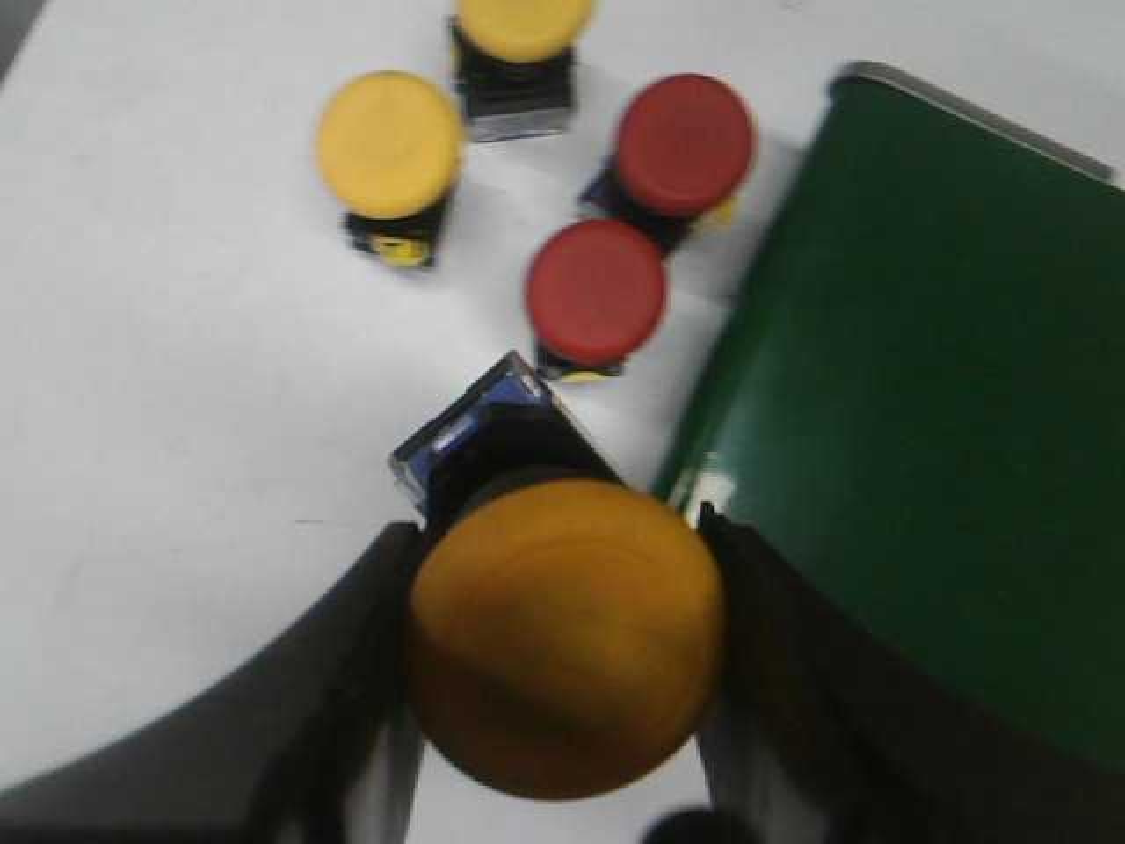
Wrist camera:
Determine the physical width of the yellow button near (389, 141).
1: 0.018 meters 2: 0.037 meters
2
Please tell me the depth of the yellow button near (389, 141) as seen from the camera.
1: 0.110 meters 2: 0.223 meters 3: 0.054 meters
2
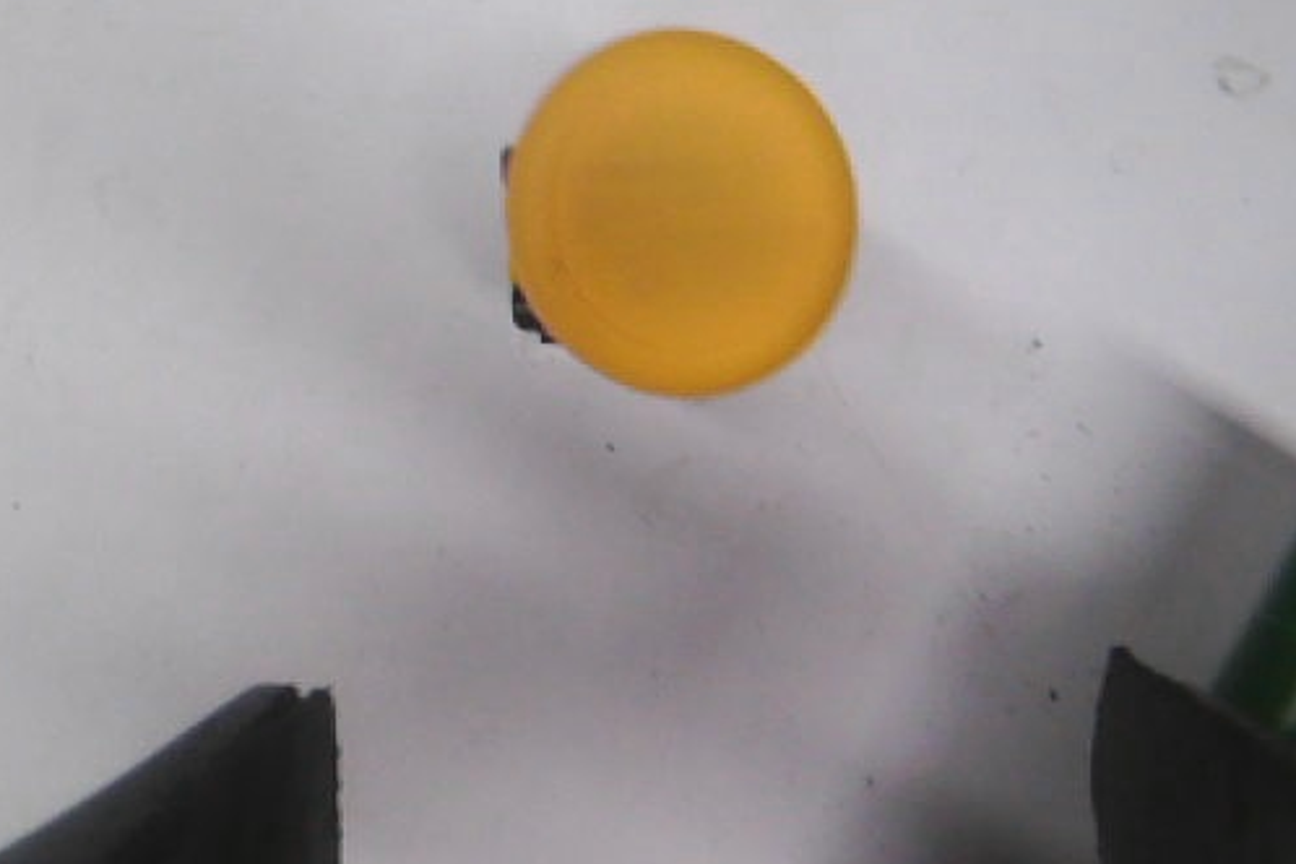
Please tell me the depth of the yellow button as seen from the camera.
1: 0.036 meters 2: 0.070 meters 3: 0.137 meters
3
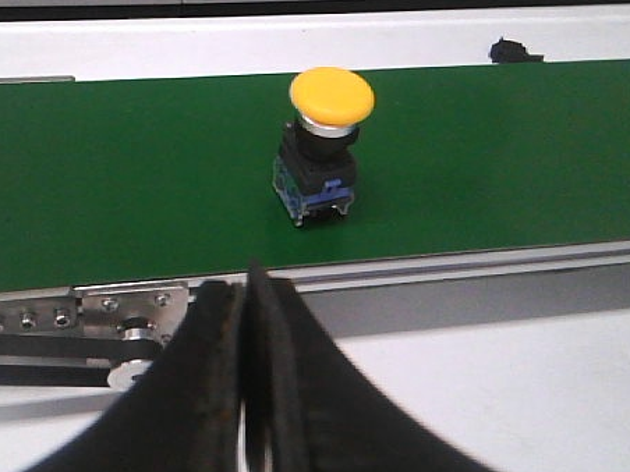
Please tell me the depth of the yellow button near (333, 96) as seen from the camera.
1: 0.072 meters 2: 0.147 meters 3: 0.302 meters
3
